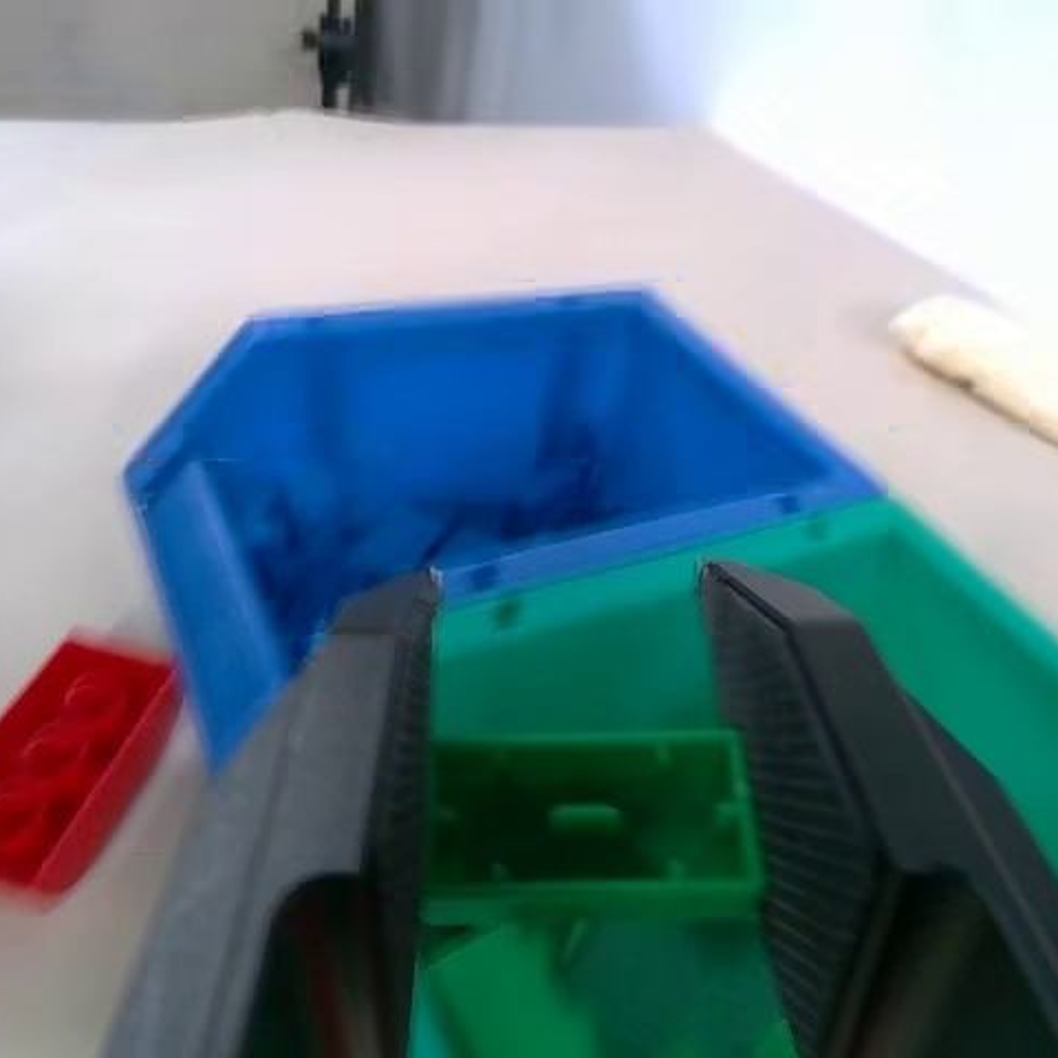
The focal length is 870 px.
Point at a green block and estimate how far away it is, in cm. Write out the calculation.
Pixel: (587, 825)
Opposite edges: (589, 737), (593, 913)
Span in the image = sqrt((593 - 589)^2 + (913 - 737)^2) = 176 px
True span: about 1.6 cm
Distance = focal length * true span / span in the image = 870 * 1.6 / 176 = 7.9 cm
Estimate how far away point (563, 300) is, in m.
0.270
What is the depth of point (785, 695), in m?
0.074
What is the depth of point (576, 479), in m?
0.304
